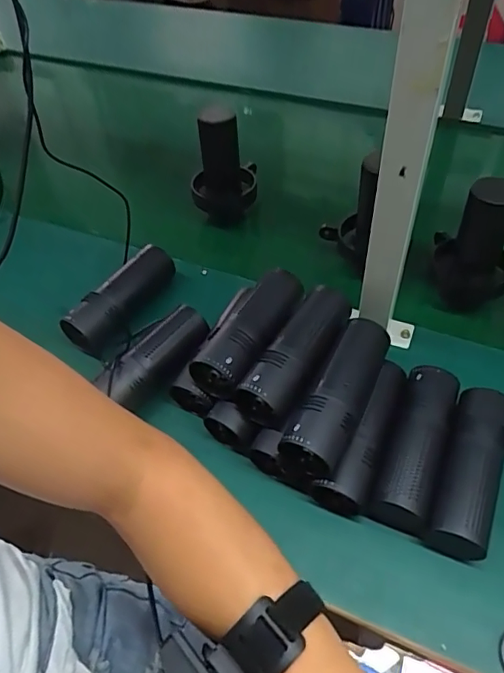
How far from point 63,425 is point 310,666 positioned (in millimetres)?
190

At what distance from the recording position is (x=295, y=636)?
0.285m

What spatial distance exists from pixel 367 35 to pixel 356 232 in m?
0.832

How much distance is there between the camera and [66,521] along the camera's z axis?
72.7 cm

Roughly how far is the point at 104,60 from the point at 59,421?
4.676 ft

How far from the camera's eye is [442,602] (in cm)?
48.0

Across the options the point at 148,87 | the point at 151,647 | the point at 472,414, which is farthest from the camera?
the point at 148,87

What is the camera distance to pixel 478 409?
517 millimetres

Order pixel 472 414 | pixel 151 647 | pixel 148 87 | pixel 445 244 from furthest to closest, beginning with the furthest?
1. pixel 148 87
2. pixel 445 244
3. pixel 472 414
4. pixel 151 647

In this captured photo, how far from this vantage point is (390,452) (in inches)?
19.68

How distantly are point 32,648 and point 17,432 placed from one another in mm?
223

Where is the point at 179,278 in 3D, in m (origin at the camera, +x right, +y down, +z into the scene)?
(-0.106, -0.085, 0.758)

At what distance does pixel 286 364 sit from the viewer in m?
0.513

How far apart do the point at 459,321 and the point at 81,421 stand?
0.539m

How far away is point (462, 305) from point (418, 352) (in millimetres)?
104

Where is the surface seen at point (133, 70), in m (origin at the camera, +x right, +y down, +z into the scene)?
(-0.320, -0.716, 1.388)

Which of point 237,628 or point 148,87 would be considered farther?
point 148,87

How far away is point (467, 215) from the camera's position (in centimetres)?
61.4

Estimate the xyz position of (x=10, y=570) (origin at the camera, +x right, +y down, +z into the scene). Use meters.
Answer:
(-0.198, 0.192, 0.423)

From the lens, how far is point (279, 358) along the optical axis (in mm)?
516

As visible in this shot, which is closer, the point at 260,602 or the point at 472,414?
the point at 260,602

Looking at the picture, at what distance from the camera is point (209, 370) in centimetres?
53.6

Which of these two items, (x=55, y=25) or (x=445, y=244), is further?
(x=55, y=25)
